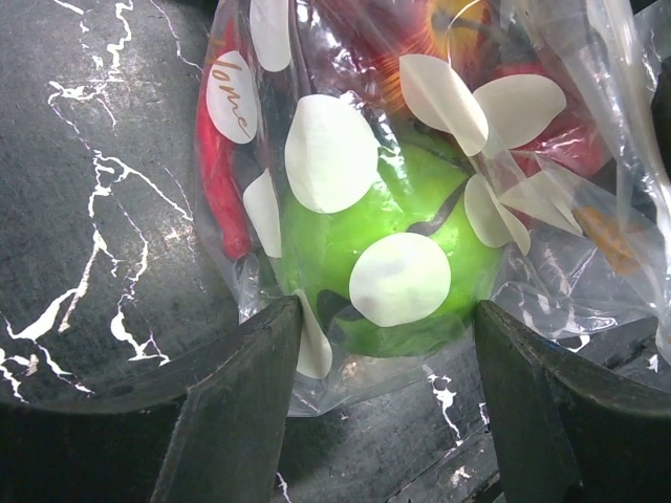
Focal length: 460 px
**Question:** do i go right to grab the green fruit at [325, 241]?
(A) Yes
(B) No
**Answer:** B

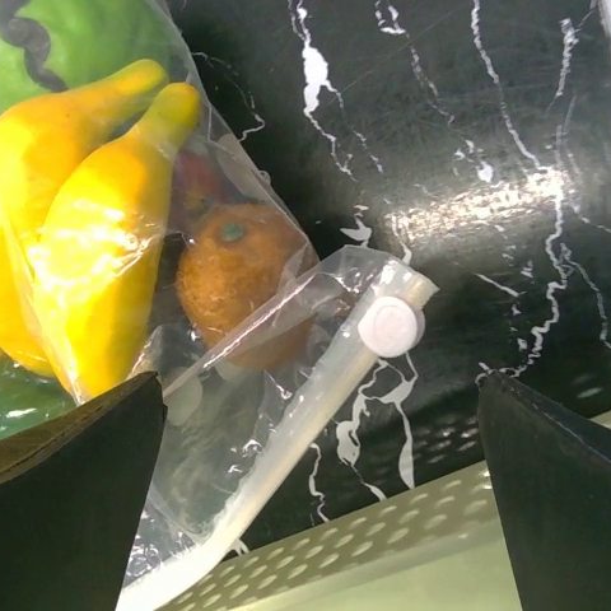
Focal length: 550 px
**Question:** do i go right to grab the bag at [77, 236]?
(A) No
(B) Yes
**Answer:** A

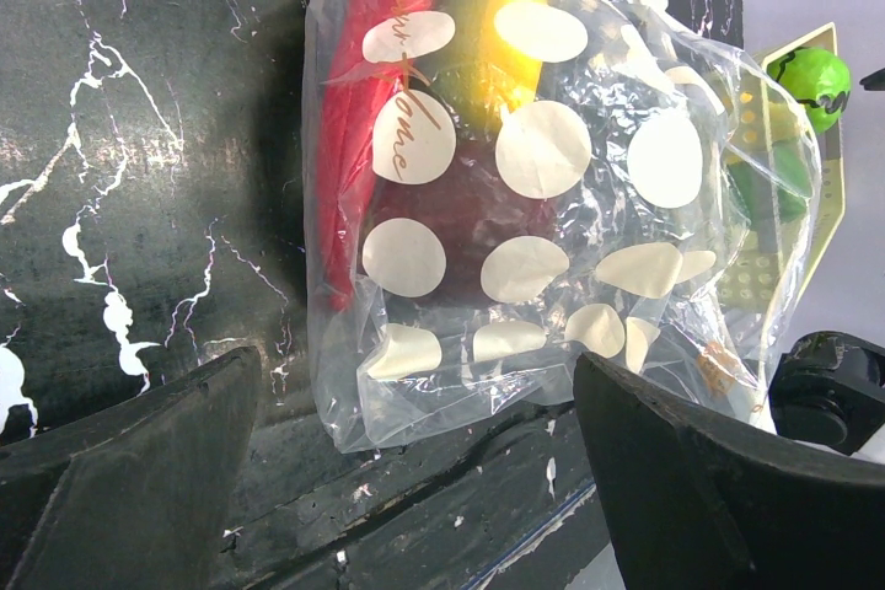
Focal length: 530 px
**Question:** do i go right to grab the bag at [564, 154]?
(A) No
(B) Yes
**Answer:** B

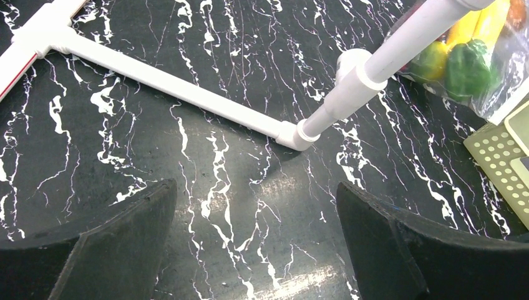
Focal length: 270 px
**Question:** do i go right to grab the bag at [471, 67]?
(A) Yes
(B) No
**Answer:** A

